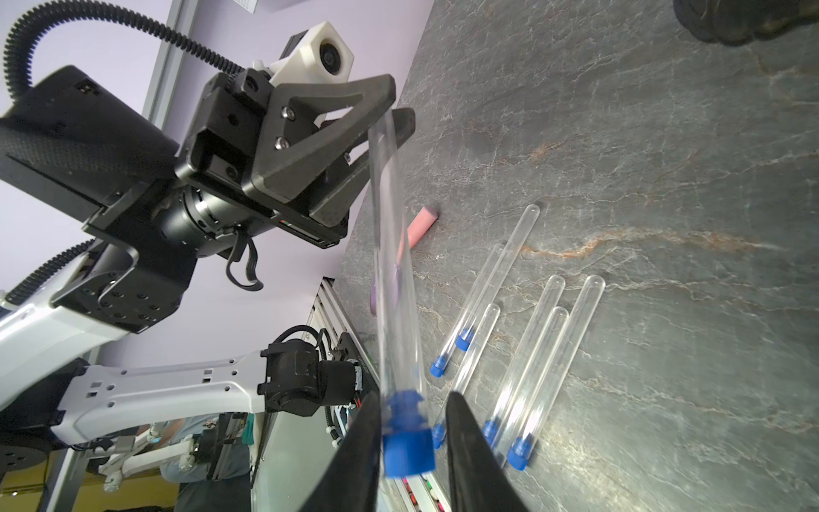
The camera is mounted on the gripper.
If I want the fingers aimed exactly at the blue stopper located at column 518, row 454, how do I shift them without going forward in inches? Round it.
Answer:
3 inches right, 6 inches down
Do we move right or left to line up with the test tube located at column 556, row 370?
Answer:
right
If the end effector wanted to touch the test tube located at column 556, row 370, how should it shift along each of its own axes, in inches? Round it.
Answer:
5 inches right, 4 inches down, 4 inches forward
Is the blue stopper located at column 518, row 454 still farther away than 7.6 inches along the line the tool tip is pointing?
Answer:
nope
